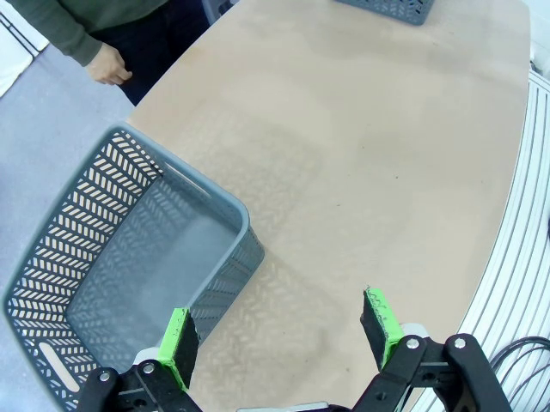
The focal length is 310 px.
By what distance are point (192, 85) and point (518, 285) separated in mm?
582

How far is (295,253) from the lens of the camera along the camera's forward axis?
1.217 feet

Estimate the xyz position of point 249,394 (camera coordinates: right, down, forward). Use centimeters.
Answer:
(-3.0, 21.9, 32.5)

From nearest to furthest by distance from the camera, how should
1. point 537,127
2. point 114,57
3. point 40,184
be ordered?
point 537,127 < point 114,57 < point 40,184

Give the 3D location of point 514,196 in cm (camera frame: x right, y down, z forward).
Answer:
(33.2, -2.0, 34.1)

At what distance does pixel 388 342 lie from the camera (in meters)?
0.09

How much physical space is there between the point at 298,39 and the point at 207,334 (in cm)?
47.9

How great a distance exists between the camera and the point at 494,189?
0.35 m

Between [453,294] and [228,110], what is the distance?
0.41m

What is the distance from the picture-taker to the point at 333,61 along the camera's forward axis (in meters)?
0.45

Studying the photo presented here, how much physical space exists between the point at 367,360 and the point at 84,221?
39.3 cm

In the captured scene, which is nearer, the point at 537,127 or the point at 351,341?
the point at 351,341

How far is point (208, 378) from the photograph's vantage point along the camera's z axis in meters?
0.34

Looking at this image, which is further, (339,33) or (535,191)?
(339,33)

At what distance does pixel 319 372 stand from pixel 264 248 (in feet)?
0.54

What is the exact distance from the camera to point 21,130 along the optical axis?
5.673ft

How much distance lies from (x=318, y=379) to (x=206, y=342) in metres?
0.14

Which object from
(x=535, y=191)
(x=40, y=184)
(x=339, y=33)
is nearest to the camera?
(x=535, y=191)

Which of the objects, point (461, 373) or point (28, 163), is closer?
point (461, 373)

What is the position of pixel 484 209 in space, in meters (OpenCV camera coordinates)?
(0.274, -0.002, 0.344)

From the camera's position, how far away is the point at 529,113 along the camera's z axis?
37.0 cm

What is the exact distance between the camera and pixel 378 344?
0.10m

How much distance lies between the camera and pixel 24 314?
1.007 ft
